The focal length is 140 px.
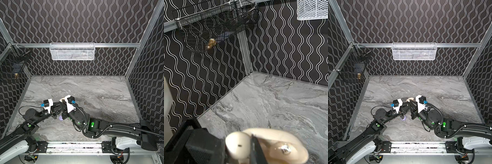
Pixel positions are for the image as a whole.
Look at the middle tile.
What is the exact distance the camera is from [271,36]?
735 millimetres

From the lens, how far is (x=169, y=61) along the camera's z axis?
54.6cm

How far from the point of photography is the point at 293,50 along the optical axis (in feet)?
2.293

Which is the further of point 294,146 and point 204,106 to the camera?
point 204,106

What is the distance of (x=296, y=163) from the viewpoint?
0.107 meters

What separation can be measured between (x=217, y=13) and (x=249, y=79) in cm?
38.2

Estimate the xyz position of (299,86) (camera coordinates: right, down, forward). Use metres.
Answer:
(0.249, 0.014, 0.686)

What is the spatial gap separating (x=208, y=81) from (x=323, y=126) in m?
0.523

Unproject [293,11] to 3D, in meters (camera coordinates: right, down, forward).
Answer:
(0.207, -0.295, 0.604)

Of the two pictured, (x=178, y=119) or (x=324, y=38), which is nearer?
(x=324, y=38)

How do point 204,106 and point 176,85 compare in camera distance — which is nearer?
point 176,85

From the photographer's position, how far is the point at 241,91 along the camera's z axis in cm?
74.8

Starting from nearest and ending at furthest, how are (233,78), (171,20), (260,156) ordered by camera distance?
(260,156) < (171,20) < (233,78)

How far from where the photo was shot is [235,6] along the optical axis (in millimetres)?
720

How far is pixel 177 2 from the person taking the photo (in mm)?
517

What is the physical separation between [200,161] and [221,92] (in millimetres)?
691

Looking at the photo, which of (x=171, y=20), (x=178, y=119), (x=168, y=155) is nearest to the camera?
(x=168, y=155)

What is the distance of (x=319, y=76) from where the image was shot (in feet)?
2.236

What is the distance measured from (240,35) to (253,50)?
120 mm

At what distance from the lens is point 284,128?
1.699ft

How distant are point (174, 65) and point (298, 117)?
525mm

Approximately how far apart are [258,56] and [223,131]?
18.64 inches

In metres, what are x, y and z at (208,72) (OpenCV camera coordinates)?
(-0.195, -0.047, 0.714)
